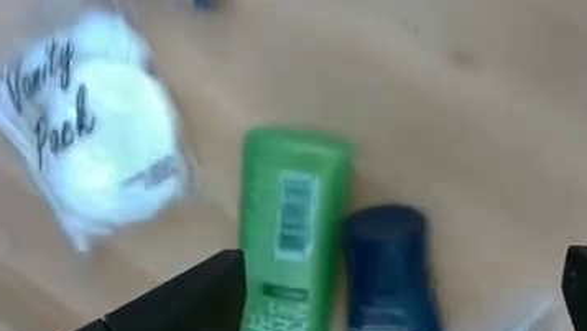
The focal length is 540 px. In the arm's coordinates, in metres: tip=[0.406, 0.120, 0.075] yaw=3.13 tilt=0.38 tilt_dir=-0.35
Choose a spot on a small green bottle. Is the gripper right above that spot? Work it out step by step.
Small green bottle: at (296, 158)
Going straight down, the gripper lands at: (480, 190)
Gap right in the picture ≈ -0.055 m
Gap up in the picture ≈ 0.011 m
Picture right, in the arm's axes = (cos(yaw), sin(yaw)) = (cos(3.13), sin(3.13)) = (-1.000, 0.012)
Picture up, in the arm's axes = (-sin(yaw), cos(yaw)) = (-0.012, -1.000)
Move = gap right × picture right + gap up × picture up = -0.055 × (-1.000, 0.012) + 0.011 × (-0.012, -1.000) = (0.055, -0.012) m
New position = tip + move = (0.406, 0.120) + (0.055, -0.012) = (0.461, 0.108) m
Distance to move = √(0.055² + (-0.012)²) = 0.056 m
Lined up (within 0.02 m)? 0.056 ≥ 0.02, so no
